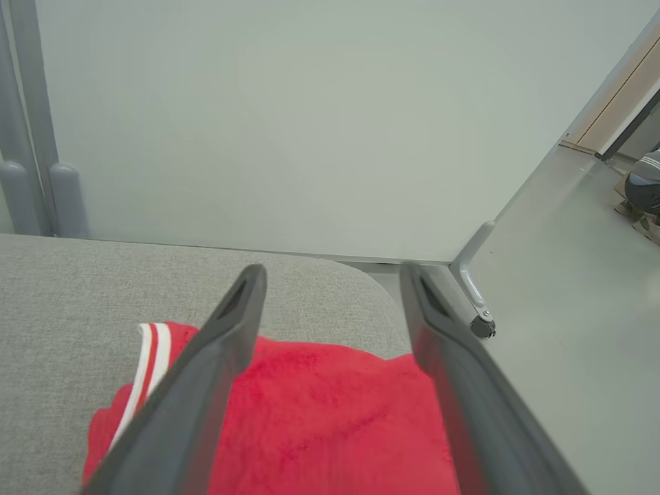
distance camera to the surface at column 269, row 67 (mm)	446
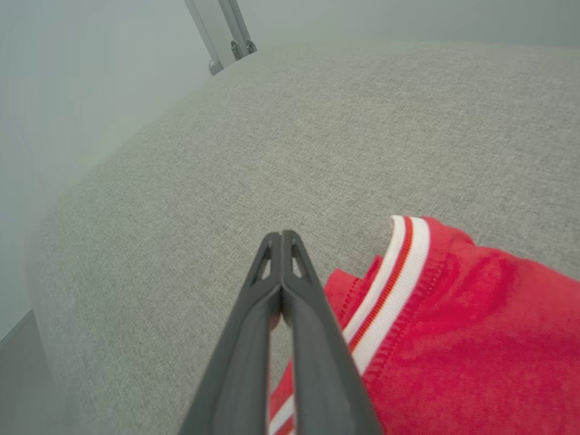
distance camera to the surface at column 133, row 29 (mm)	628
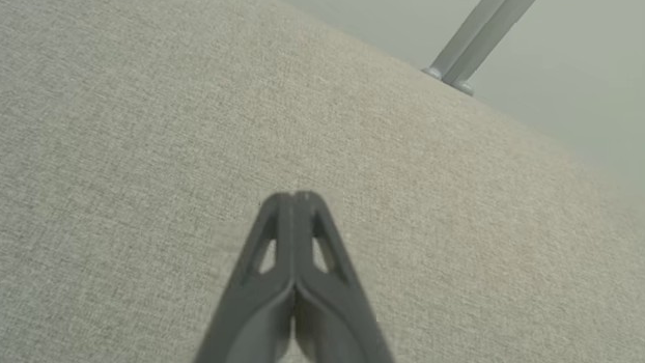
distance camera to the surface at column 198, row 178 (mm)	232
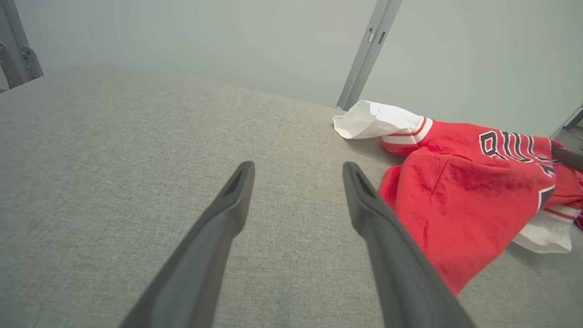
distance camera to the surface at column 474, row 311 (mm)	177
